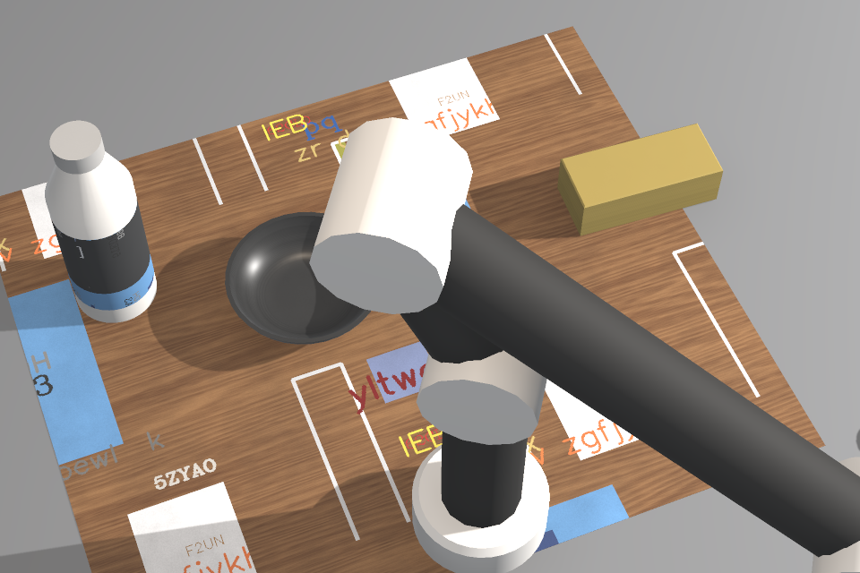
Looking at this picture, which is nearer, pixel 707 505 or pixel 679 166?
pixel 707 505

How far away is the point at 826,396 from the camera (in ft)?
3.44

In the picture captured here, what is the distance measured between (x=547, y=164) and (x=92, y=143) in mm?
338

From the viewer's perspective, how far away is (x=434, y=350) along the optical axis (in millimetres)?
808

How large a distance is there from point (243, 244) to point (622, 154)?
10.31 inches

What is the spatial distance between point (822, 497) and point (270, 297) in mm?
407

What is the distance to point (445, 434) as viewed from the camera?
895 millimetres

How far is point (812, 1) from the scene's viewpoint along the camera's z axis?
4.069 feet

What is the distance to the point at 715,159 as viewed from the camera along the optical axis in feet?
3.65

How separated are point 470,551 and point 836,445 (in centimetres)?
24.8

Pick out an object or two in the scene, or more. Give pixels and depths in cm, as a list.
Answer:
- bowl (286, 284): 108.9 cm
- block (639, 179): 110.2 cm

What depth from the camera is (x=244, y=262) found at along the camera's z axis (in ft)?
3.55

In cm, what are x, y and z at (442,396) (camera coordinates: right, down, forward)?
(0.6, 5.5, 82.0)

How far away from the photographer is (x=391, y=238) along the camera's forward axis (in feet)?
2.36

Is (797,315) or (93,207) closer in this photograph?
(93,207)

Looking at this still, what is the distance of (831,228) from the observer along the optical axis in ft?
3.68

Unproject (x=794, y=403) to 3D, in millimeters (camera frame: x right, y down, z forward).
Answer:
(231, 74, 1044)

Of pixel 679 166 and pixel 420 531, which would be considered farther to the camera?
pixel 679 166
